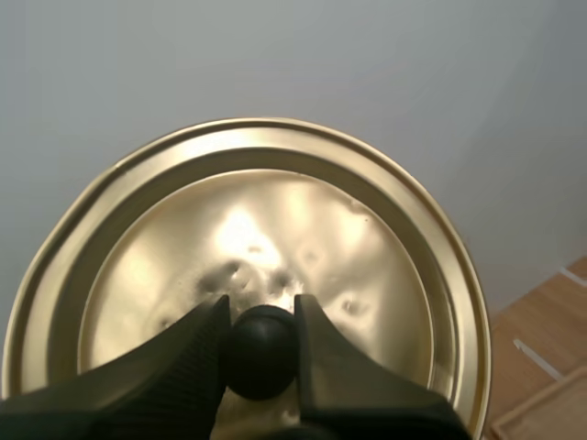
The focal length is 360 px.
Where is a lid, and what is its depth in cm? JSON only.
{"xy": [255, 211], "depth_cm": 14.8}
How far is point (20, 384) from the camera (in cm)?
12.2
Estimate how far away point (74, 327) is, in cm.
13.4
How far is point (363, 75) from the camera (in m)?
0.37
